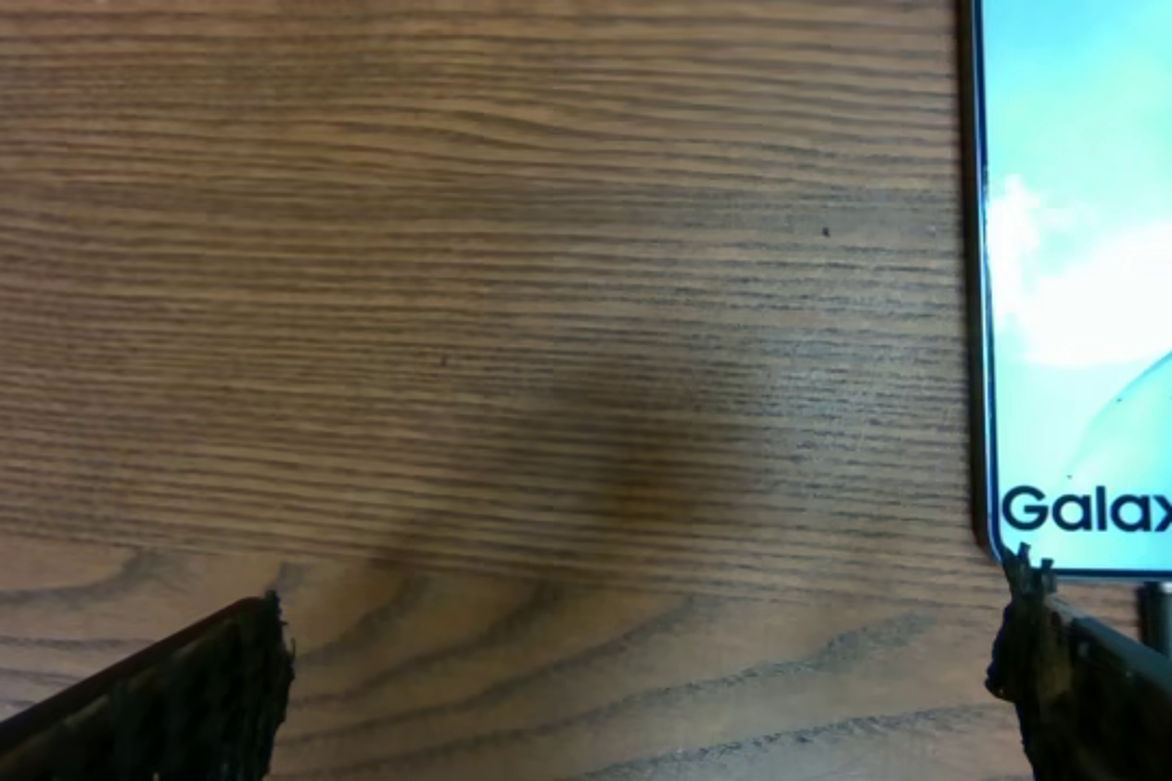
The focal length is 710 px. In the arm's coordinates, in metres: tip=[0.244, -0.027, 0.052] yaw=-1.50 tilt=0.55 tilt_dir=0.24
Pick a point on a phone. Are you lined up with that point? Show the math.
Phone: pixel (1140, 98)
Where the gripper would land: (649, 568)
Error right in the image: about 0.102 m
Error up in the image: about 0.100 m
Image right, in the arm's axes = (cos(yaw), sin(yaw)) = (cos(-1.50), sin(-1.50)) = (0.071, -0.997)
Image up, in the arm's axes = (-sin(yaw), cos(yaw)) = (0.997, 0.071)
Move = error right * image right + error up * image up = 0.102 * (0.071, -0.997) + 0.100 * (0.997, 0.071) = (0.107, -0.095) m
Goal = tip + move = (0.244, -0.027) + (0.107, -0.095) = (0.351, -0.122) m
Length of the move = sqrt(0.107^2 + (-0.095)^2) = 0.143 m
Lined up (within 0.02 m)? 0.143 >= 0.02, so no
